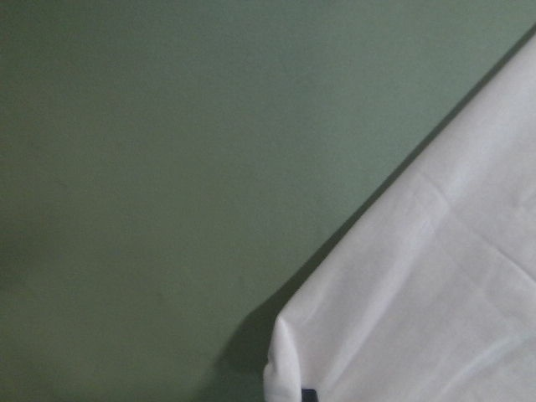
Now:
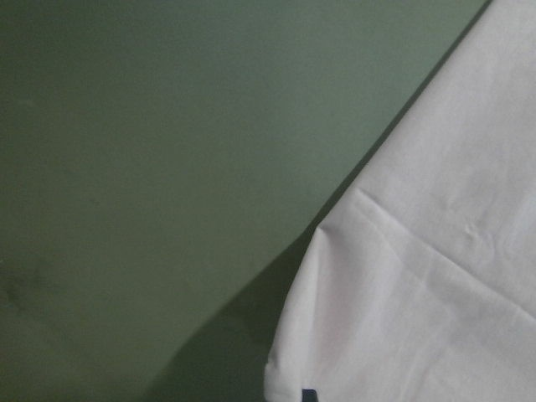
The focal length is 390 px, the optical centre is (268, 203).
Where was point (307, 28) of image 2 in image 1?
[314, 35]
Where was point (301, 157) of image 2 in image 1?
[285, 186]
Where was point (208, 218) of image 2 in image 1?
[163, 244]
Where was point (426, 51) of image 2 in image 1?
[450, 82]
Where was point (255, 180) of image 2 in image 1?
[226, 206]
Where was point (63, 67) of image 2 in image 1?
[17, 41]
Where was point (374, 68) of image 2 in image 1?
[386, 93]
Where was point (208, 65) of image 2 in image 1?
[190, 63]
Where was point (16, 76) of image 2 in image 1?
out of view
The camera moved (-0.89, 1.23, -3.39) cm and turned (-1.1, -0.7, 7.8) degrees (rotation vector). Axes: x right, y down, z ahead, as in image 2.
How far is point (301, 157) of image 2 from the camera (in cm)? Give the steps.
Match in image 1: (285, 186)
Lens distortion: small
Corrected for the turn = (285, 186) rotated by (1.1, 0.7, -7.8) degrees = (287, 176)
Parallax in y = 176 - 157 = 19 px
Pixels from centre = 176 - 203 = -27 px
Depth = (focal length * move down - pixels from centre * move ahead) / parallax = (390 * 1.23 - (-27) * (-3.39)) / 19 = (479.7 - 91.53) / 19 = 388.17 / 19 = 20.4 cm
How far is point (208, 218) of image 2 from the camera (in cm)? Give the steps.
Match in image 1: (163, 244)
Lens distortion: small
Corrected for the turn = (163, 244) rotated by (1.1, 0.7, -7.8) degrees = (174, 250)
Parallax in x = 174 - 208 = -34 px
Pixels from centre = 174 - 268 = -94 px
Depth = (focal length * move right - pixels from centre * move ahead) / parallax = (390 * (-0.89) - (-94) * (-3.39)) / (-34) = (-347.1 - 318.66) / (-34) = -665.76 / (-34) = 19.6 cm
